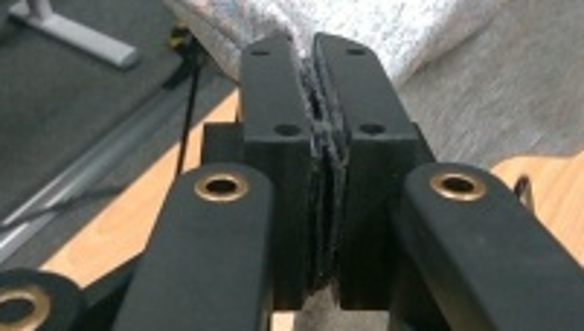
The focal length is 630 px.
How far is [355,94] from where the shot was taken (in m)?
0.098

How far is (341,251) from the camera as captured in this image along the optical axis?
0.094m

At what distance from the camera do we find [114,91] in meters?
1.552

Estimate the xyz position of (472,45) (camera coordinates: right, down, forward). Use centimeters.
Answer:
(5.1, -3.4, 17.9)

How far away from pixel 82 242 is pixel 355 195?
0.388 m

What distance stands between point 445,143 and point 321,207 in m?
0.099

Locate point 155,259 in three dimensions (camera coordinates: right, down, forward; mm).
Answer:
(-14, 10, 65)

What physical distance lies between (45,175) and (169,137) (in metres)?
0.285

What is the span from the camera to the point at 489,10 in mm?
176

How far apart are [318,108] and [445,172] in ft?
0.099

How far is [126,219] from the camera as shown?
1.484ft

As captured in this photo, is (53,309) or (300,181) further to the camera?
(300,181)

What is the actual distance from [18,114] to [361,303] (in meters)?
1.579

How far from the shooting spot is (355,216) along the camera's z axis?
0.297 feet

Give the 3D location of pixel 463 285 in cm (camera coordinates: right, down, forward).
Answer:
(1.7, 1.2, 6.5)

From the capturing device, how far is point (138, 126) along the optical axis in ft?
4.767

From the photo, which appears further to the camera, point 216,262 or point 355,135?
point 355,135

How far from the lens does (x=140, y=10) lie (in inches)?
70.78

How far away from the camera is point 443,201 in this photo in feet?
0.252
